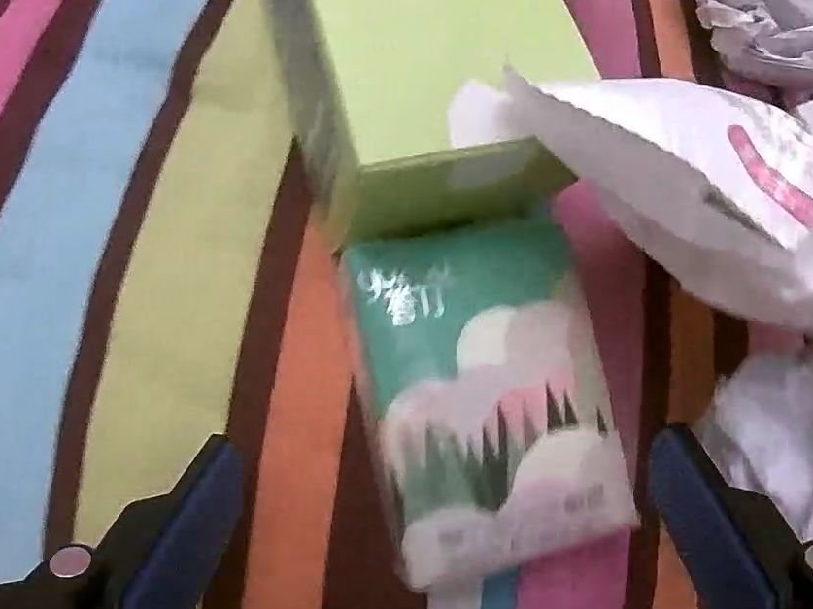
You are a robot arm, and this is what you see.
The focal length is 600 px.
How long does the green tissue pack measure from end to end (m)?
0.070 meters
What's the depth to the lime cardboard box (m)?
0.103 meters
